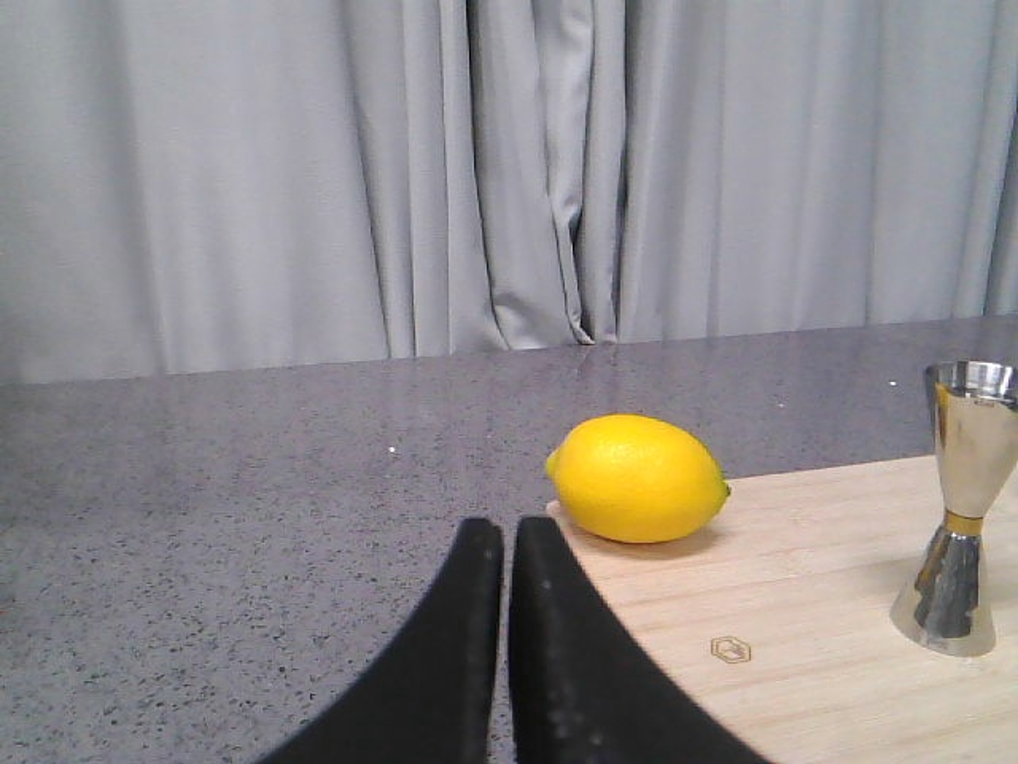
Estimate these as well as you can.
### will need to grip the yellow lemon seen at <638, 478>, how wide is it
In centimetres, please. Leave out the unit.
8.5

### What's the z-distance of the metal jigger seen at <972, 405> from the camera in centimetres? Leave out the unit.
30.3

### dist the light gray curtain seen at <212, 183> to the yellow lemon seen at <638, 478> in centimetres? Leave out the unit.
48.7

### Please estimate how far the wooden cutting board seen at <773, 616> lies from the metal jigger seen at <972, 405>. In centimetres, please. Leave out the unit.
12.5

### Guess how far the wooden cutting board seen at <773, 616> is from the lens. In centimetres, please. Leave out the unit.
35.2

